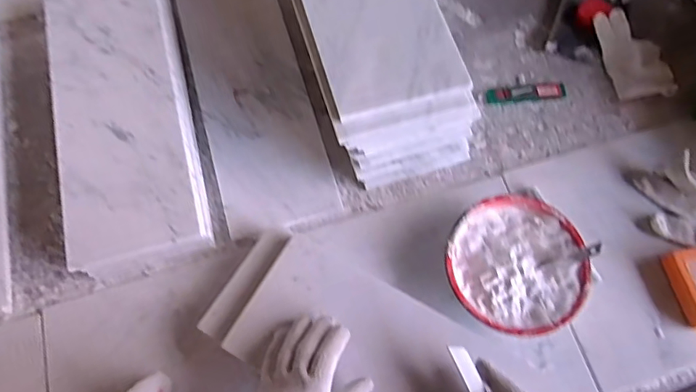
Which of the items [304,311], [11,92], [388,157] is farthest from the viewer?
[11,92]

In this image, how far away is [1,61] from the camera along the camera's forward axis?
0.780 metres

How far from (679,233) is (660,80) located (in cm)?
22.9

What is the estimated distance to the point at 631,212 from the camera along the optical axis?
0.661 metres

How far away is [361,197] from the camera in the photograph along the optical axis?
69.2 cm

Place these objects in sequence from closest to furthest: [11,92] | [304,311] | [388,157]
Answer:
[304,311] < [388,157] < [11,92]

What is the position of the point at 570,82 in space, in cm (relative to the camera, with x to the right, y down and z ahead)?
(32.7, -16.6, 74.7)

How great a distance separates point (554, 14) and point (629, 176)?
0.978 feet

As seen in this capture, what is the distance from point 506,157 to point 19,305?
66.0 cm

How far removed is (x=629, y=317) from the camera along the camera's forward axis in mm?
604

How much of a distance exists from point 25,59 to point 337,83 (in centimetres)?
53.4

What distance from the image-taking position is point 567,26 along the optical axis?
2.617 ft

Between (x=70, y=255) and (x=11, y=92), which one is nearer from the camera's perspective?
(x=70, y=255)

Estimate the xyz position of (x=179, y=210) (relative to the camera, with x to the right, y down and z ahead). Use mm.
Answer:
(-197, 18, 606)

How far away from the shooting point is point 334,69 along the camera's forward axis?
57.5 centimetres

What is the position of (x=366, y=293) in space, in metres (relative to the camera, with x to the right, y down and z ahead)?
(0.022, 0.112, 0.579)

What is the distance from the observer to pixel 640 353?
594 mm

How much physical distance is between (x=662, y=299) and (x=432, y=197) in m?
0.311

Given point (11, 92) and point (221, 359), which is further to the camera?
point (11, 92)

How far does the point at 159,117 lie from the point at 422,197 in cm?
35.6

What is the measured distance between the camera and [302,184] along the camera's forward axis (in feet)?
2.275

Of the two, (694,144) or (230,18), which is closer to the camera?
(694,144)

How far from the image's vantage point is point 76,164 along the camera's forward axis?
0.633 m
